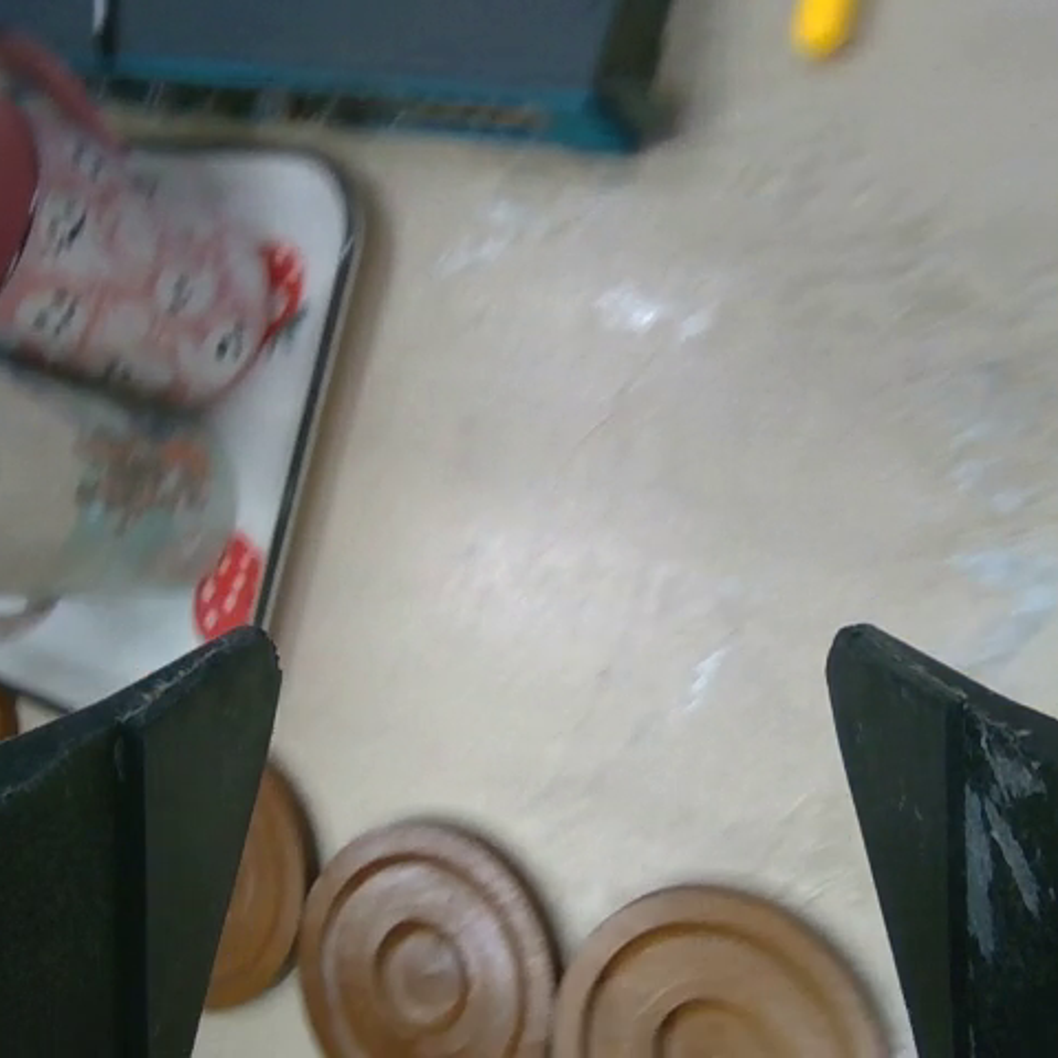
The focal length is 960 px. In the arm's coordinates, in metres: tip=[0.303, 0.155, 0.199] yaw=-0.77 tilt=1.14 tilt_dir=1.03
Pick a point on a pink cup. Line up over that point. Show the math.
Pink cup: at (60, 252)
Where the gripper would land: (807, 684)
Error right in the image ~ -0.211 m
Error up in the image ~ 0.142 m
Image right, in the arm's axes = (cos(yaw), sin(yaw)) = (cos(-0.77), sin(-0.77)) = (0.718, -0.696)
Image up, in the arm's axes = (-sin(yaw), cos(yaw)) = (0.696, 0.718)
Move = error right * image right + error up * image up = -0.211 * (0.718, -0.696) + 0.142 * (0.696, 0.718) = (-0.053, 0.249) m
Goal = tip + move = (0.303, 0.155) + (-0.053, 0.249) = (0.250, 0.404) m
Distance to move = sqrt((-0.053)**2 + 0.249**2) = 0.255 m
Lined up before moving (within 0.02 m)? 0.255 >= 0.02, so no
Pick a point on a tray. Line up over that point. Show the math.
Tray: at (100, 640)
Where the gripper would land: (807, 684)
Error right in the image ~ -0.317 m
Error up in the image ~ 0.025 m
Image right, in the arm's axes = (cos(yaw), sin(yaw)) = (cos(-0.77), sin(-0.77)) = (0.718, -0.696)
Image up, in the arm's axes = (-sin(yaw), cos(yaw)) = (0.696, 0.718)
Move = error right * image right + error up * image up = -0.317 * (0.718, -0.696) + 0.025 * (0.696, 0.718) = (-0.210, 0.239) m
Goal = tip + move = (0.303, 0.155) + (-0.210, 0.239) = (0.093, 0.394) m
Distance to move = sqrt((-0.210)**2 + 0.239**2) = 0.318 m
Lined up before moving (within 0.02 m)? 0.318 >= 0.02, so no
